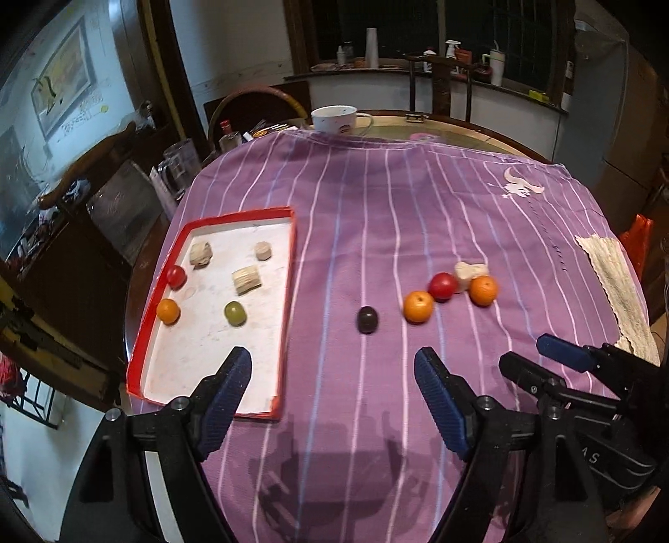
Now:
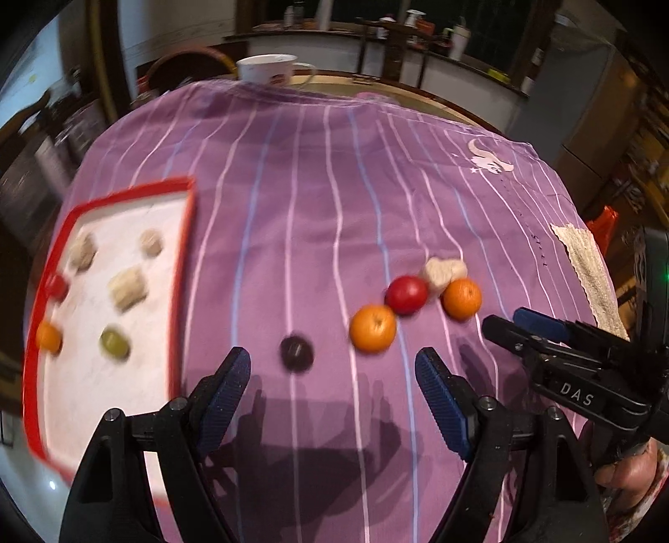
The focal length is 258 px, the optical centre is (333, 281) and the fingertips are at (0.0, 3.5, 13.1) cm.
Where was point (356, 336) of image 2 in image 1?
[406, 309]
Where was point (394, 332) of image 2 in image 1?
[432, 309]
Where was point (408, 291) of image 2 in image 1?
[442, 283]
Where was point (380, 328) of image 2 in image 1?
[421, 304]
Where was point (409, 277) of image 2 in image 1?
[443, 273]
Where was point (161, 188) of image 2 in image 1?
[267, 214]
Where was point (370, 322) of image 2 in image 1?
[414, 299]
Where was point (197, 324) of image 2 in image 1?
[300, 304]
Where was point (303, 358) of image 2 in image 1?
[371, 321]
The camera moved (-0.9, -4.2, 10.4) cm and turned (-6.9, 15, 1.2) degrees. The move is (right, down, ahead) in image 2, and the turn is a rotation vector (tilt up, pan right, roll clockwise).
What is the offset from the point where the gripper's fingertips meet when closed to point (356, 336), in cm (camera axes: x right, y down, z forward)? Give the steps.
Match in image 1: (406, 309)
Lens distortion: small
With the camera's turn undone = (406, 309) rotated by (6.9, -15, -1.2) degrees = (337, 276)
Parallax in y = 276 - 336 = -60 px
Pixels from centre = 276 - 281 = -5 px
Depth = (focal length × move down - pixels from centre × move ahead) / parallax = (258 × (-4.2) - (-5) × 10.4) / (-60) = (-1083.6 - (-52)) / (-60) = -1031.6 / (-60) = 17.2 cm
Right of the camera = (x - centre x) × depth / focal length = (356 - 333) × 17.2 / 258 = 1.5 cm
Down from the camera = (y - centre y) × depth / focal length = (336 - 281) × 17.2 / 258 = 3.7 cm
From the fingertips = (right, down, depth) - fingertips = (1.5, 3.7, 17.2) - (0.0, 3.5, 13.1) = (1.5, 0.2, 4.1) cm
Would the fingertips close on that exact spot? no
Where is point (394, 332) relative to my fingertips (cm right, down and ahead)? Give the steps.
Match in image 1: (432, 309)
Lens distortion: small
With the camera's turn undone = (432, 309) rotated by (6.9, -15, -1.2) degrees = (360, 276)
Parallax in y = 276 - 332 = -56 px
Pixels from centre = 276 - 281 = -5 px
Depth = (focal length × move down - pixels from centre × move ahead) / parallax = (258 × (-4.2) - (-5) × 10.4) / (-56) = (-1083.6 - (-52)) / (-56) = -1031.6 / (-56) = 18.4 cm
Right of the camera ≈ 4.5 cm
Down from the camera ≈ 3.8 cm
From the fingertips = (right, down, depth) - fingertips = (4.5, 3.8, 18.4) - (0.0, 3.5, 13.1) = (4.5, 0.3, 5.3) cm
Would the fingertips close on that exact spot? no
